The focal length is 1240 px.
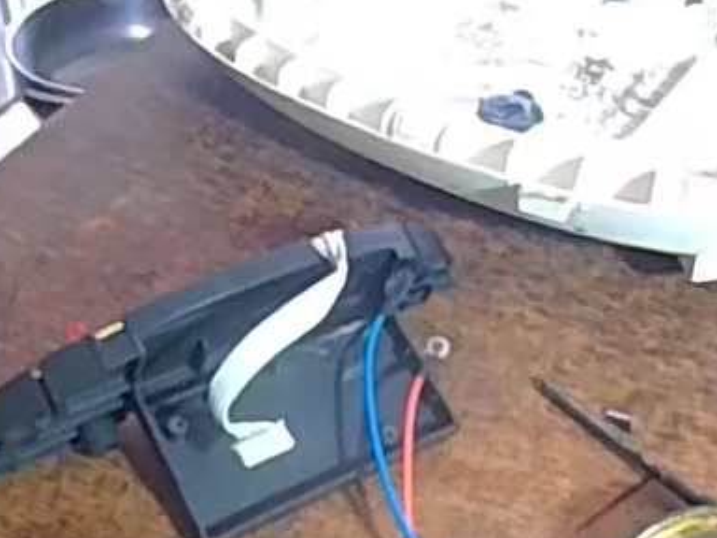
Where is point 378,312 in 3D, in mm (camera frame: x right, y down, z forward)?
(7, 15, 419)

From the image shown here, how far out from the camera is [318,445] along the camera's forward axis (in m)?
0.404

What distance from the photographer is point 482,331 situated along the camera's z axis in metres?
0.454

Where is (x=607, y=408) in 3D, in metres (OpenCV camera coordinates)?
(0.086, 0.048, 0.429)

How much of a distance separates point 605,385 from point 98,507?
0.178 meters

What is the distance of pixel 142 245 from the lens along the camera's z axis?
482 mm

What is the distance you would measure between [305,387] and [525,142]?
4.62 inches

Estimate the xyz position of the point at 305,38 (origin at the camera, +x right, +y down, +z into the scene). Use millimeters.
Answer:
(-25, -108, 572)

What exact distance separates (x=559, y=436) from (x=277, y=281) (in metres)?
0.113

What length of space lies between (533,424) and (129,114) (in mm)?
237

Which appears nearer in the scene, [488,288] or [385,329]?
[385,329]

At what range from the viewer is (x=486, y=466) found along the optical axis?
410mm

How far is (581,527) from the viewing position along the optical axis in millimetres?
393

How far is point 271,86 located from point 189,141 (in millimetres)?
54

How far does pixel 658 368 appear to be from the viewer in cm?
44.4

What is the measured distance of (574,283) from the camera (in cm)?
47.5

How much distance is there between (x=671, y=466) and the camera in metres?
0.412

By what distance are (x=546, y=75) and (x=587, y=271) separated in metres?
0.130

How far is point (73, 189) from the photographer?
508 millimetres
